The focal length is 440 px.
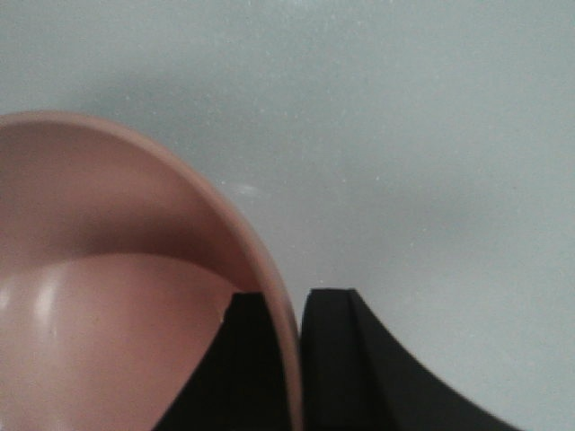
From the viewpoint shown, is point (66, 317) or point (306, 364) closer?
point (306, 364)

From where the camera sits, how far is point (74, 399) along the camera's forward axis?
15.1 centimetres

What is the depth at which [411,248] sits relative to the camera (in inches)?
7.43

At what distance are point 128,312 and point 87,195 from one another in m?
0.044

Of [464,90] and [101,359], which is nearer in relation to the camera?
[101,359]

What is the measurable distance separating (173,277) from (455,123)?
0.132 meters

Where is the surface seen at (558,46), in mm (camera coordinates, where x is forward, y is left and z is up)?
(189, -116, 68)

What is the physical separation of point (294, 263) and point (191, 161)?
6.6cm

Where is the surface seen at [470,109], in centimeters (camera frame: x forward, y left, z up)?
(19.1, -7.9, 4.1)

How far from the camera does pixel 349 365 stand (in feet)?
0.275

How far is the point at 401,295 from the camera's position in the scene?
0.188 metres

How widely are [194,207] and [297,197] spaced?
0.059 m

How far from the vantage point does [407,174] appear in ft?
0.628

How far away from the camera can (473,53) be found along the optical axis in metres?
0.193

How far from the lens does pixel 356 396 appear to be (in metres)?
0.076

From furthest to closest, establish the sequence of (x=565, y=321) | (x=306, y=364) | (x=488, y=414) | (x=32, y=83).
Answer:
(x=32, y=83), (x=565, y=321), (x=306, y=364), (x=488, y=414)

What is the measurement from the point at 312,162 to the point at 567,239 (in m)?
0.109

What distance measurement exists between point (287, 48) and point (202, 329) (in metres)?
0.128

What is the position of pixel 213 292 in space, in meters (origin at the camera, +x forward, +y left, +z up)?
(0.155, 0.025, -0.030)

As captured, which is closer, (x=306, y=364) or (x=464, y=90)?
(x=306, y=364)

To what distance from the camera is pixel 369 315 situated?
0.324ft

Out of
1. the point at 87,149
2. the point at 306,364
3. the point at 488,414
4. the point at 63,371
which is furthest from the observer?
the point at 63,371

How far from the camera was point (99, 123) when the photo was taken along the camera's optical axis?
0.644ft
